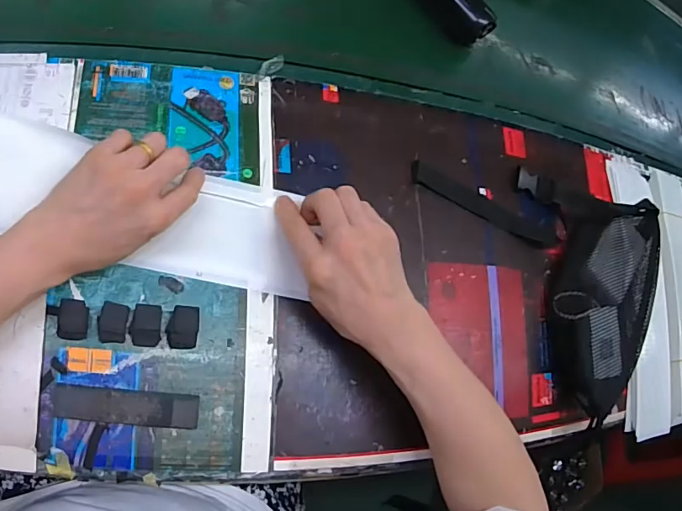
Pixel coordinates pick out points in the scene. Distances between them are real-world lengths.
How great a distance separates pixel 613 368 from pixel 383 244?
13.79 inches

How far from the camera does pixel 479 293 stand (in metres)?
0.543

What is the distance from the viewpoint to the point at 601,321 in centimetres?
55.5

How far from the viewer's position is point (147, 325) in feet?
1.261

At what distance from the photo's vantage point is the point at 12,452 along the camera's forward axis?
32.1 centimetres

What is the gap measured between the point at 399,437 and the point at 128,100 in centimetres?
40.8

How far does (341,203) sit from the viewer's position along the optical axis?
428mm

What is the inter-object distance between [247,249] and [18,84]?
26.9 cm

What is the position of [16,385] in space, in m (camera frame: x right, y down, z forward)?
(-0.246, 0.106, 0.335)

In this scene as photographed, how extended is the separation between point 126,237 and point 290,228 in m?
0.141

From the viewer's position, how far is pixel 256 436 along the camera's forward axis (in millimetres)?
409

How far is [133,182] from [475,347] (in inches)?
14.60

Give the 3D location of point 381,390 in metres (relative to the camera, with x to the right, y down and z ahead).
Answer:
(0.042, 0.123, 0.470)

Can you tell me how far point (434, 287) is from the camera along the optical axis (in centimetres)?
52.1

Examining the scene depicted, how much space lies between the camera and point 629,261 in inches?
24.14

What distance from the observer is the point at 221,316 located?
0.423m

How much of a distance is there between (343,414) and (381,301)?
0.111m

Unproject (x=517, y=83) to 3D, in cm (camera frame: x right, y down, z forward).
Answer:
(26.1, -22.7, 66.5)
